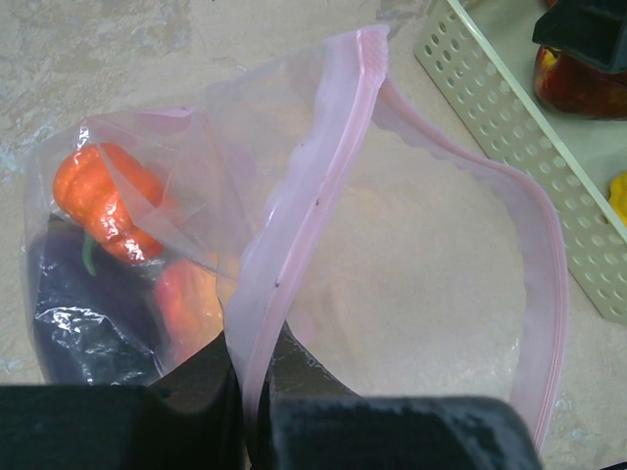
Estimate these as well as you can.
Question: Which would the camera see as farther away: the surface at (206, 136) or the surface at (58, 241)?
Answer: The surface at (206, 136).

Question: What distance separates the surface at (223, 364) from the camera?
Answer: 8.8 centimeters.

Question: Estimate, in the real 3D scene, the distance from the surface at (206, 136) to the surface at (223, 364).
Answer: 26.5 centimeters.

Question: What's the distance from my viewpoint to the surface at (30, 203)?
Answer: 30.3 centimeters.

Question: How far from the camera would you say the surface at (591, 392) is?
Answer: 33.5 centimeters.

